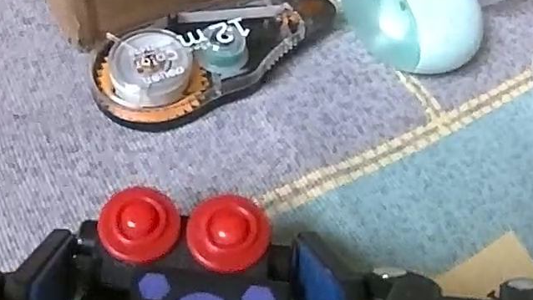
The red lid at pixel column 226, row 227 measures 18 millimeters across.
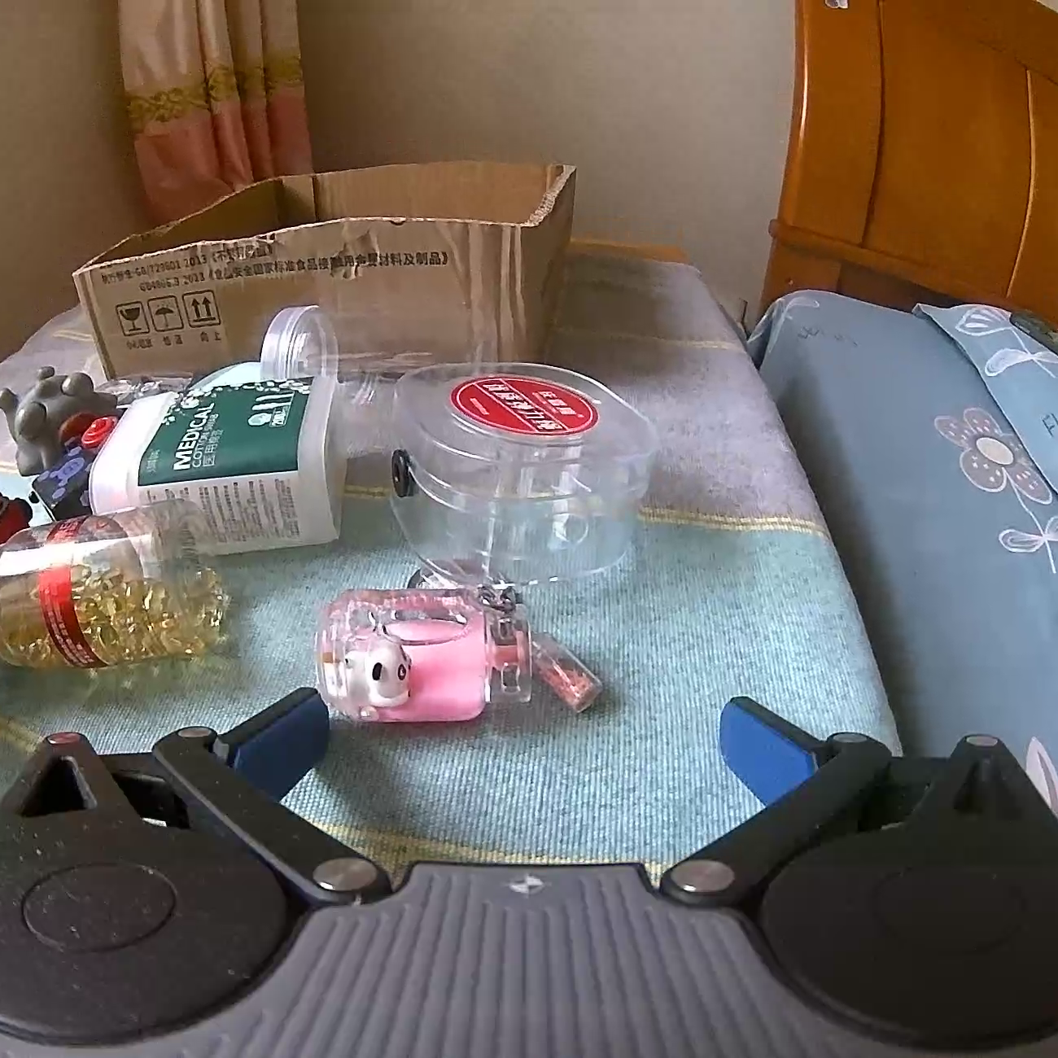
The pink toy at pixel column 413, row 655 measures 33 millimeters across.
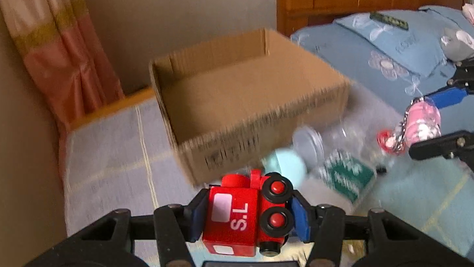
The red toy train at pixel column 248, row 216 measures 46 millimeters across.
